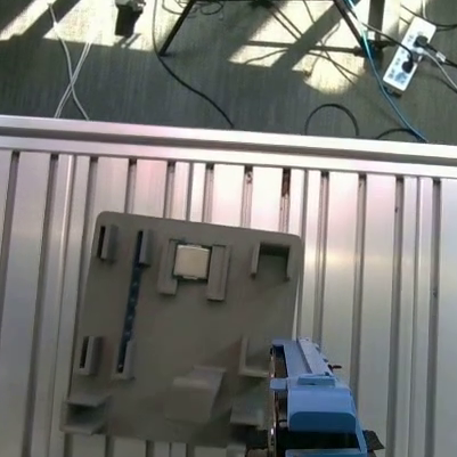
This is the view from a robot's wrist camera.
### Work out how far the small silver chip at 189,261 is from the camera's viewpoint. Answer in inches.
Estimated at 17.4 inches.

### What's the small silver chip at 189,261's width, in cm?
That'd be about 3.3 centimeters.

